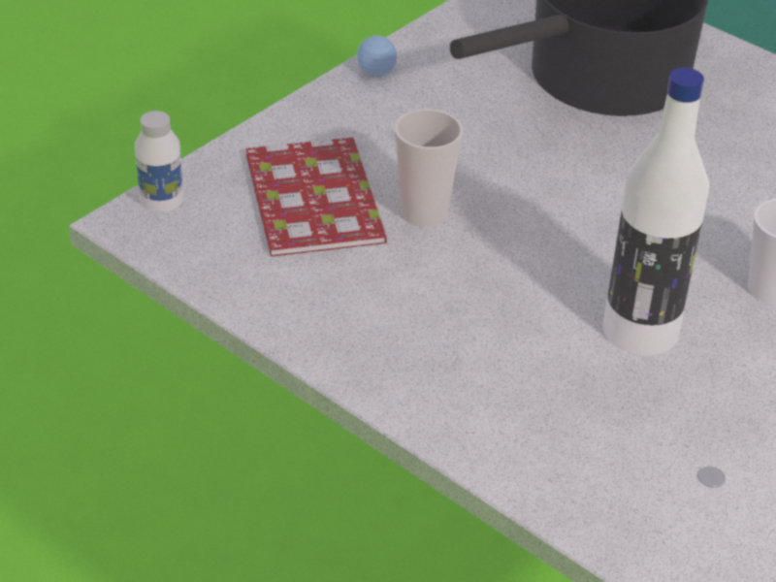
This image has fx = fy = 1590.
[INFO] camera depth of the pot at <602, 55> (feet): 6
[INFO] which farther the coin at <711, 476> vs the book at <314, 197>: book
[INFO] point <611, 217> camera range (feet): 6
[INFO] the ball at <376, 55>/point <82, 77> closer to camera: ball at <376, 55>
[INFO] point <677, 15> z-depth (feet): 6
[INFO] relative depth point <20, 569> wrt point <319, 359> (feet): 2
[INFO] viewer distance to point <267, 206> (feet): 6
